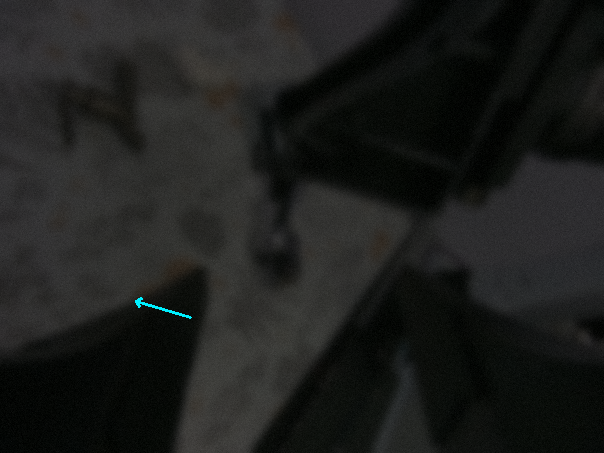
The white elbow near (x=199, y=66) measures 3.6 cm across.
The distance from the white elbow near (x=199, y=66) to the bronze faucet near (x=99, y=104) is 14.5 cm.
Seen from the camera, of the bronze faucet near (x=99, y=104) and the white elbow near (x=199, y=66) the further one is the white elbow.
